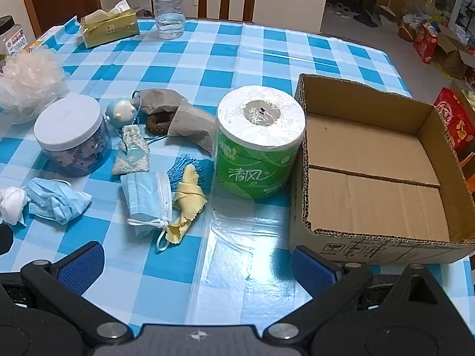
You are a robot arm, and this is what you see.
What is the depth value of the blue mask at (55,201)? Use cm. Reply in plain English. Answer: Seen from the camera, the blue mask at (55,201) lies at a depth of 31.4 centimeters.
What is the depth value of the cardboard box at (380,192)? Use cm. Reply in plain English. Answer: Seen from the camera, the cardboard box at (380,192) lies at a depth of 33.3 centimeters.
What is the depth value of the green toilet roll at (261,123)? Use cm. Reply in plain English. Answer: Seen from the camera, the green toilet roll at (261,123) lies at a depth of 29.0 centimeters.
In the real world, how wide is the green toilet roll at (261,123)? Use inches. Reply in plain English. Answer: Measured across, the green toilet roll at (261,123) comes to 3.4 inches.
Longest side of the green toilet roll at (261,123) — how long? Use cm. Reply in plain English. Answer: Along its longest axis, the green toilet roll at (261,123) measures 13.3 centimeters.
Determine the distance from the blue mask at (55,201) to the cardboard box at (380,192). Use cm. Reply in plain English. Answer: A string stretched from the blue mask at (55,201) to the cardboard box at (380,192) would measure 41.1 centimeters.
